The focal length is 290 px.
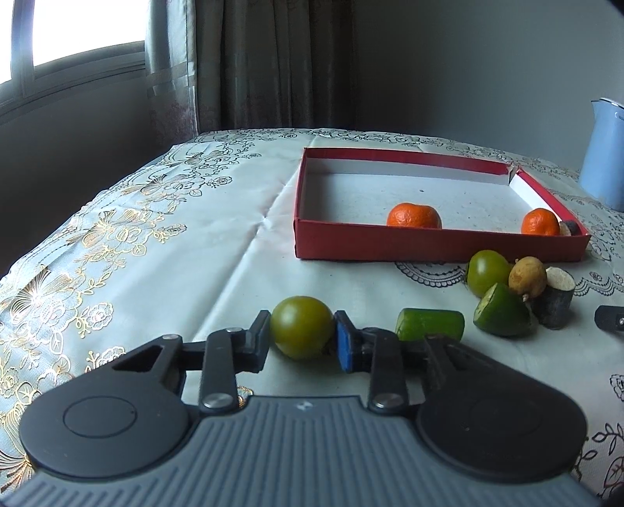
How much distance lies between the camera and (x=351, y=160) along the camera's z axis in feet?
1.159

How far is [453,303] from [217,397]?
0.558 ft

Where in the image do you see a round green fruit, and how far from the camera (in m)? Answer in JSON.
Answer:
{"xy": [302, 327], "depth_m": 0.129}

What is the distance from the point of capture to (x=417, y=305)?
0.179 meters

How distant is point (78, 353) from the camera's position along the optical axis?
0.136 meters

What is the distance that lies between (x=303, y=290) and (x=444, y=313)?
0.094 metres

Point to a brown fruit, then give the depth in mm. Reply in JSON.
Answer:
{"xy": [527, 277], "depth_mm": 143}

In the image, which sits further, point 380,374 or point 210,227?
point 210,227

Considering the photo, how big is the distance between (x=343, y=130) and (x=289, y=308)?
21.82 inches

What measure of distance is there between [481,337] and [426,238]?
0.267 feet

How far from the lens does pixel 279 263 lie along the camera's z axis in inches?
8.64

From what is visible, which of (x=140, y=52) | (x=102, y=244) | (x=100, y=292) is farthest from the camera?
(x=140, y=52)

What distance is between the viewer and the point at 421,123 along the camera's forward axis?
1.098m

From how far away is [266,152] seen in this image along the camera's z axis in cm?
46.5

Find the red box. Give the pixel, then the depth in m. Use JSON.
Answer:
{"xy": [390, 244], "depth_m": 0.204}

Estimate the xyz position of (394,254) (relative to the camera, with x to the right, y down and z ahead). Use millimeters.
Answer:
(67, 6, 210)

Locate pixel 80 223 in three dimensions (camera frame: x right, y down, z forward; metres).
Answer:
(-0.279, -0.029, 0.284)

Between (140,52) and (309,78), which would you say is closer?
(140,52)

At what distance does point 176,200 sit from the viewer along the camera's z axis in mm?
316

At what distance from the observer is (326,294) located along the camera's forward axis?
19.1cm
